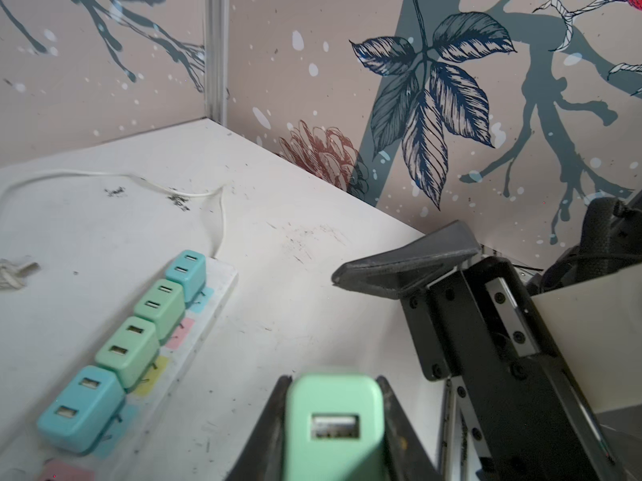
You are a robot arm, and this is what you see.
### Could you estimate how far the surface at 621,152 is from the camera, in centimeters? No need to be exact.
approximately 43 cm

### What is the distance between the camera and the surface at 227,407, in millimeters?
approximately 279 mm

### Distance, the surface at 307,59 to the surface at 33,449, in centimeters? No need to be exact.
approximately 66 cm

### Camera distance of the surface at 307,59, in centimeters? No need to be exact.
approximately 58 cm

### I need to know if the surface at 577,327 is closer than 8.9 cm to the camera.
no

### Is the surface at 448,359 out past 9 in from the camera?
no

